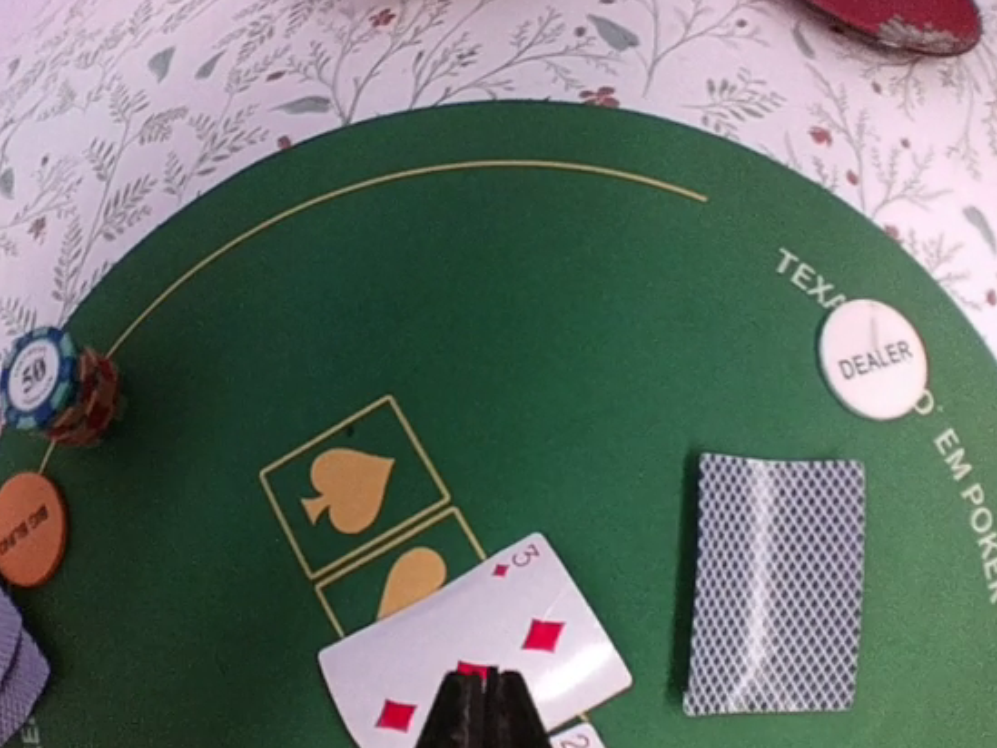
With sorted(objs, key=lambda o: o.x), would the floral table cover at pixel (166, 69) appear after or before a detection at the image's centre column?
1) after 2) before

2

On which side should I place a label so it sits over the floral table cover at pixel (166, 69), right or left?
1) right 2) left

2

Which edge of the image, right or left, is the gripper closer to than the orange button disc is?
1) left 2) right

2

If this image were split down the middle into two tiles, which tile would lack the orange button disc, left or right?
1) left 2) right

2

